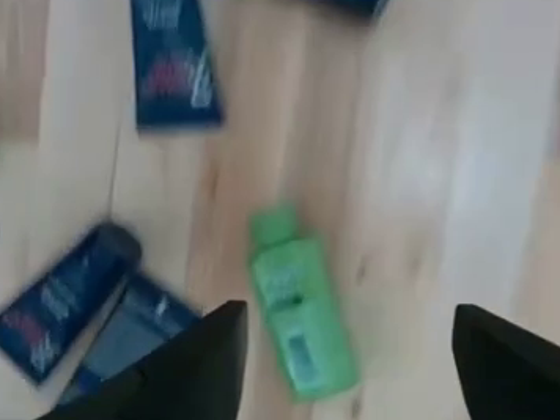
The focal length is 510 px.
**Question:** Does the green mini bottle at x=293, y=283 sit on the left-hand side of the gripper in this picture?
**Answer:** yes

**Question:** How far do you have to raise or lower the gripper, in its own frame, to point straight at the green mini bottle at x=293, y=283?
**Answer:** down by 5.5 centimeters

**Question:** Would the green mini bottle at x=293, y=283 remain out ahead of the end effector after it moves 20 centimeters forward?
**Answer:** no

